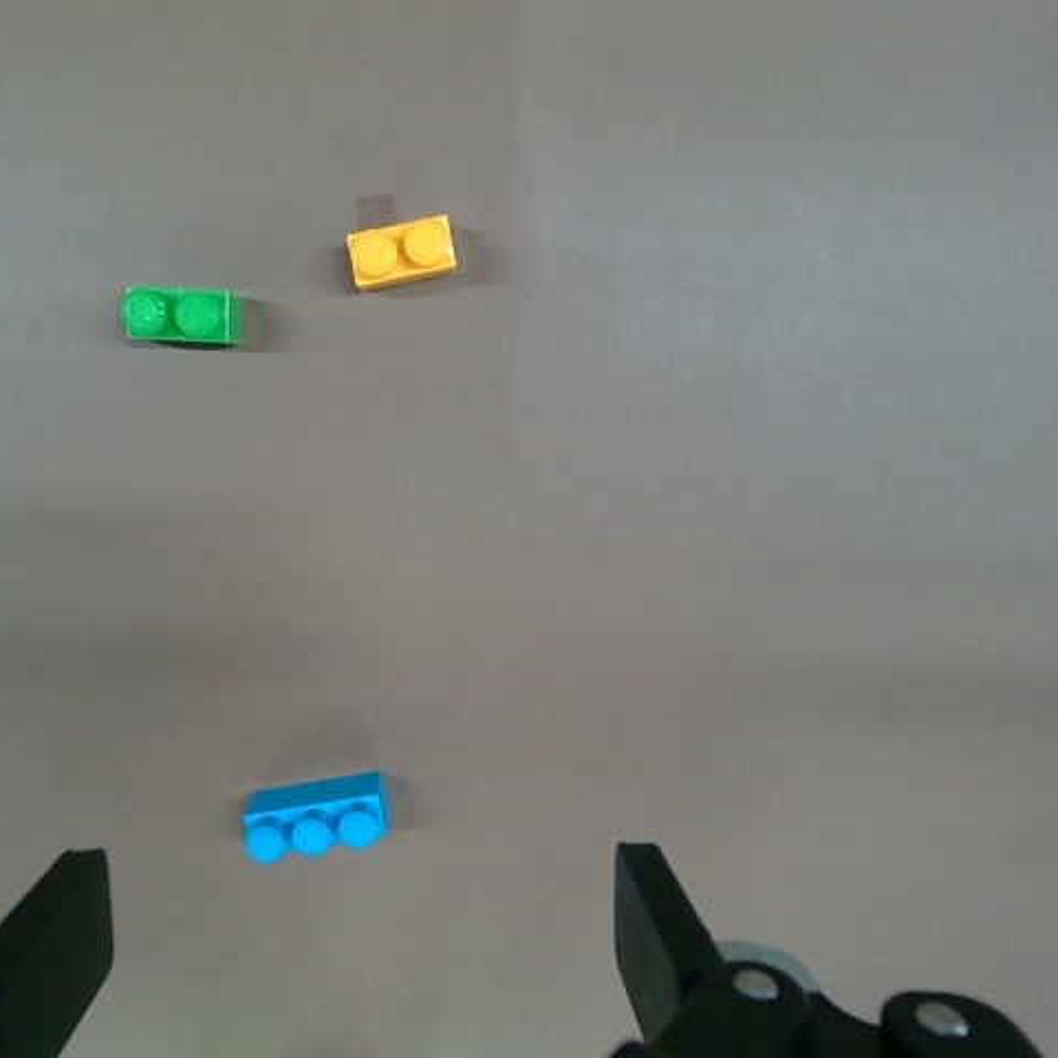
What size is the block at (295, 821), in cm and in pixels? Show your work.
Real size ≈ 9.8 cm
Opposite edges: (244, 830), (386, 807)
Size in pixels = √((386 - 244)² + (830 - 807)²) = 144 px
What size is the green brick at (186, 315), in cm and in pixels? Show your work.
Real size ≈ 7.1 cm
Opposite edges: (122, 313), (240, 318)
Size in pixels = √((240 - 122)² + (318 - 313)²) = 118 px
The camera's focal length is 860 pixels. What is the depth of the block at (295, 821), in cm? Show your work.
Depth = focal length × real size / size in pixels = 860 × 9.8 / 144 = 58.5 cm
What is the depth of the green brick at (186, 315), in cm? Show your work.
Depth = focal length × real size / size in pixels = 860 × 7.1 / 118 = 51.7 cm
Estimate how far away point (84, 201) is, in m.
0.546
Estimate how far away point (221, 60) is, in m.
0.529
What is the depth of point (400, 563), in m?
0.592
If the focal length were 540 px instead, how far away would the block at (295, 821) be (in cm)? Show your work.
Depth = focal length × real size / size in pixels = 540 × 9.8 / 144 = 36.8 cm
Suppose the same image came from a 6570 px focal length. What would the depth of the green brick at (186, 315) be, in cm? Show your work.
Depth = focal length × real size / size in pixels = 6570 × 7.1 / 118 = 395.3 cm
